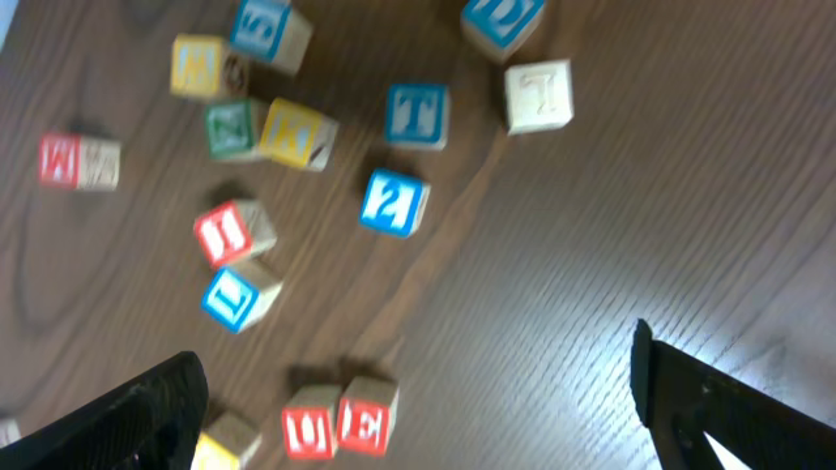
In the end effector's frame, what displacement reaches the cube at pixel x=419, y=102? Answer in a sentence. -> Move the gripper 0.2 cm right, 4.1 cm up and 15.9 cm forward.
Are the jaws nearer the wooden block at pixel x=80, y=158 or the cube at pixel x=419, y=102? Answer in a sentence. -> Comparing the wooden block at pixel x=80, y=158 with the cube at pixel x=419, y=102, the fingertips are nearer to the cube.
